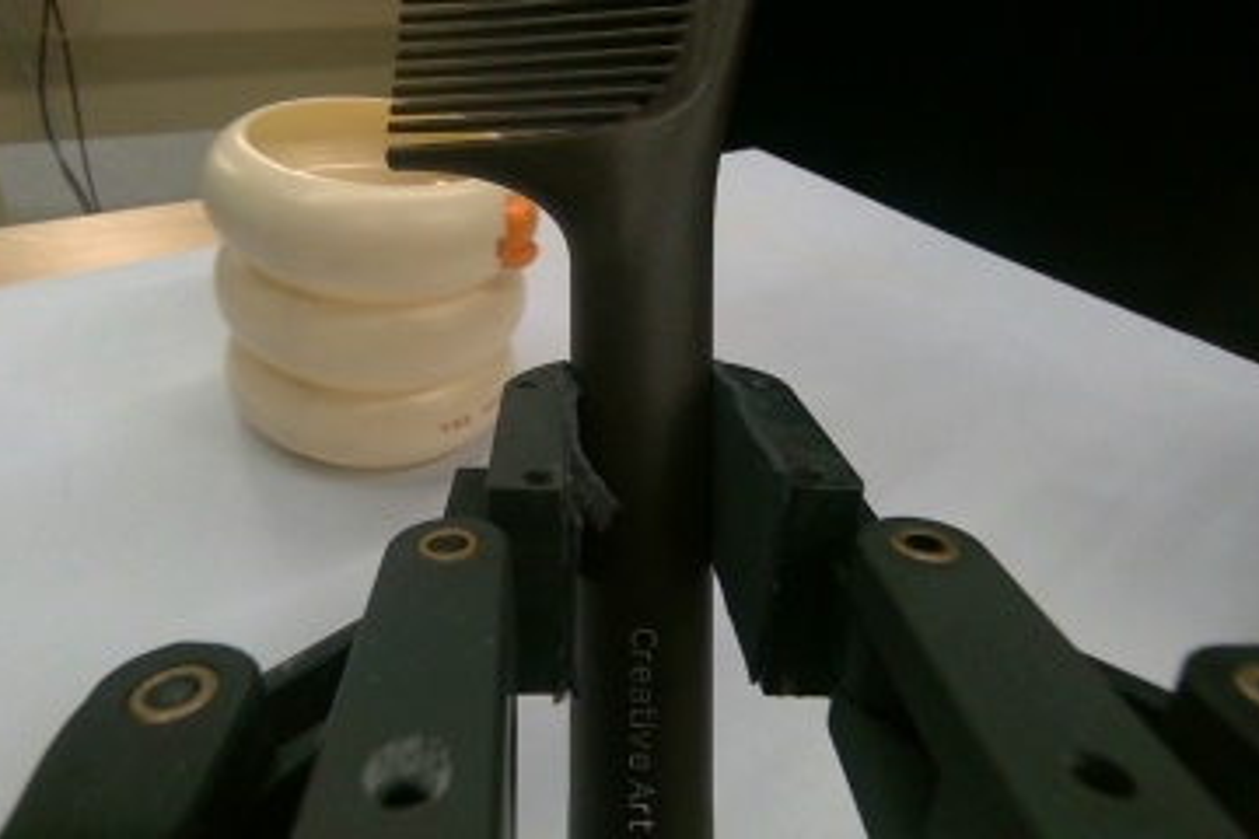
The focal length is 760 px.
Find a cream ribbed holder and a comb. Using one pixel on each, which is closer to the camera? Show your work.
Cream ribbed holder: at (375, 256), depth ≈ 20.7 cm
Comb: at (561, 96), depth ≈ 8.8 cm
Comparison: 8.8 < 20.7
Closer to the camera: comb
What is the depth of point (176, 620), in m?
0.205
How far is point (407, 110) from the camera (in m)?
0.089
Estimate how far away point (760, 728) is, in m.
0.206
